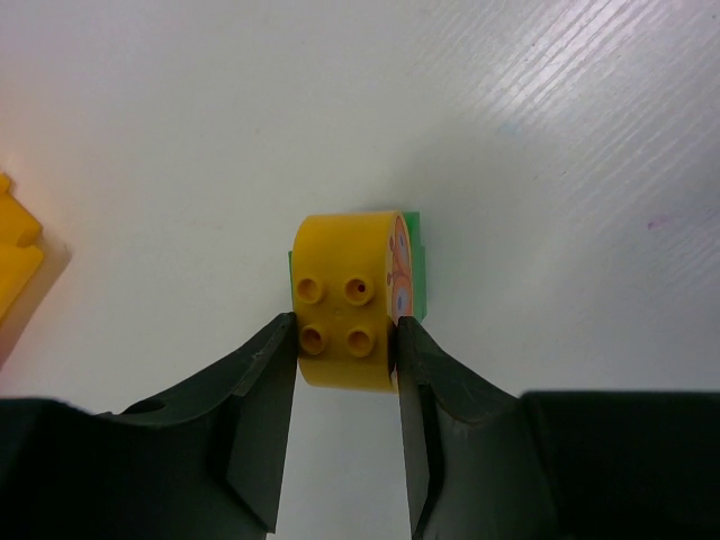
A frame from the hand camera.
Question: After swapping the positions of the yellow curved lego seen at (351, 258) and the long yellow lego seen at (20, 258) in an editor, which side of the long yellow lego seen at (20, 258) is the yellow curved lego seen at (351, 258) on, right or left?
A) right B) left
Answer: B)

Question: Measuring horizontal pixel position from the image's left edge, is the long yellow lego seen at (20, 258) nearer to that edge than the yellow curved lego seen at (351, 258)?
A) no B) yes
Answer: B)

